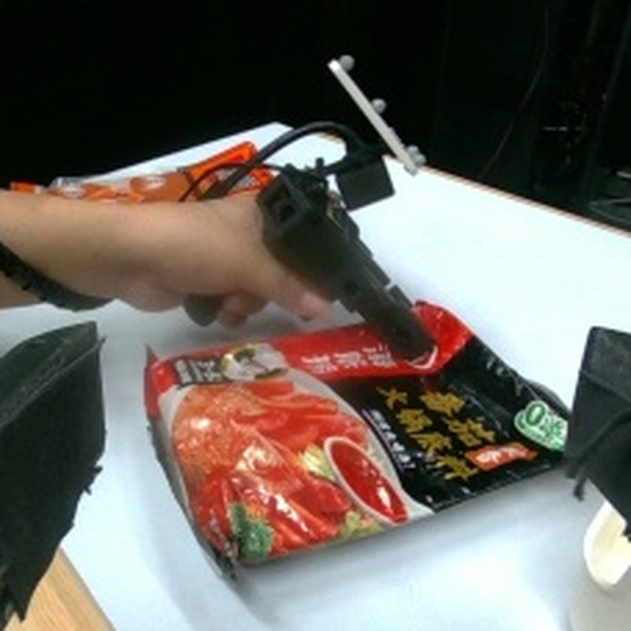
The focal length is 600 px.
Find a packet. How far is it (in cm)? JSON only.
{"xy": [327, 441], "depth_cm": 28.5}
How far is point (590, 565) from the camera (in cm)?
20.8
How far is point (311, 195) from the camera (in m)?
0.323
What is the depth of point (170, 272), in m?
0.332
